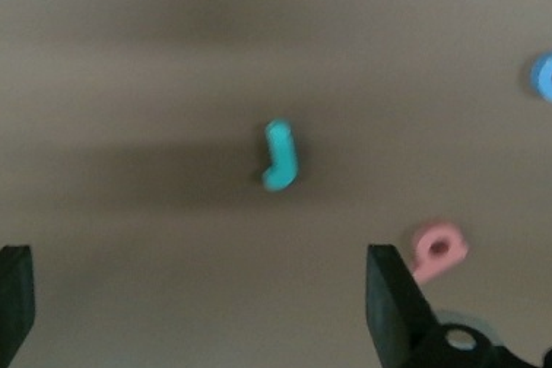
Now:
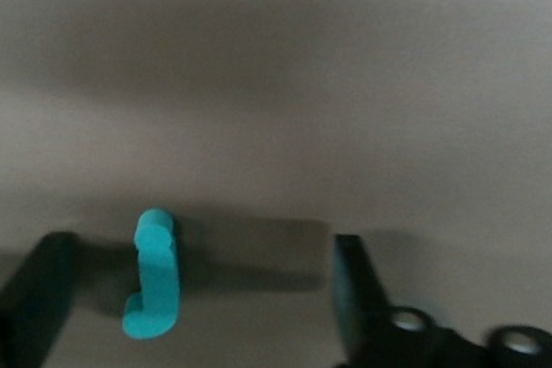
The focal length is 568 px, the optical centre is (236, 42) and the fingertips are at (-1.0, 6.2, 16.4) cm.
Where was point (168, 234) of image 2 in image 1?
[287, 130]
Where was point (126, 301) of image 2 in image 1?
[264, 172]
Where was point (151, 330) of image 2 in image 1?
[285, 180]
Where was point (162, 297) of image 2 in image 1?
[287, 165]
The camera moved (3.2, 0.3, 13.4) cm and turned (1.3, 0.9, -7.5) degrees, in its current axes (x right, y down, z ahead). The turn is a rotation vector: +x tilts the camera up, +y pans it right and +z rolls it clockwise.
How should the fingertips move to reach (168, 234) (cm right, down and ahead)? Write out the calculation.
Match in image 1: (287, 130)
Lens distortion: small
Without the rotation = (287, 130) rotated by (-1.3, -0.9, 7.5) degrees = (265, 148)
Parallax in x = 265 − 168 = 97 px
Pixels from centre = 265 − 236 = 29 px
Depth = (focal length × move right − pixels from centre × move ahead) / parallax = (568 × 3.2 − 29 × 13.4) / 97 = (1817.6 − 388.6) / 97 = 1429 / 97 = 14.7 cm
Right of the camera = (x − centre x) × depth / focal length = (168 − 236) × 14.7 / 568 = -1.8 cm
Down from the camera = (y − centre y) × depth / focal length = (234 − 42) × 14.7 / 568 = 5.0 cm
Offset = (right, down, depth) − fingertips = (-1.8, 5.0, 14.7) − (-1.0, 6.2, 16.4) = (-0.8, -1.2, -1.7) cm
Between the fingers? maybe
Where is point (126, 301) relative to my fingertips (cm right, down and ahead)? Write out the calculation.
Match in image 1: (264, 172)
Lens distortion: small
Without the rotation = (264, 172) rotated by (-1.3, -0.9, 7.5) degrees = (237, 188)
Parallax in y = 188 − 301 = -113 px
Pixels from centre = 188 − 42 = 146 px
Depth = (focal length × move down − pixels from centre × move ahead) / parallax = (568 × 0.3 − 146 × 13.4) / (-113) = (170.4 − 1956.4) / (-113) = -1786 / (-113) = 15.8 cm
Right of the camera = (x − centre x) × depth / focal length = (126 − 236) × 15.8 / 568 = -3.1 cm
Down from the camera = (y − centre y) × depth / focal length = (301 − 42) × 15.8 / 568 = 7.2 cm
Offset = (right, down, depth) − fingertips = (-3.1, 7.2, 15.8) − (-1.0, 6.2, 16.4) = (-2.1, 1.0, -0.6) cm
Between the fingers? maybe
